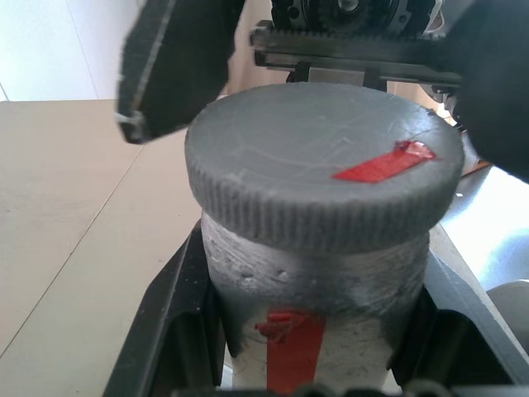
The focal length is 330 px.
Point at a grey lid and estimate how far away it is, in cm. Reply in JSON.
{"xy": [300, 208], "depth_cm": 5.1}
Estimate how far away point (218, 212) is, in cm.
5.4
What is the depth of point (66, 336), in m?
0.25
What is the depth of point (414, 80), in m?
0.10
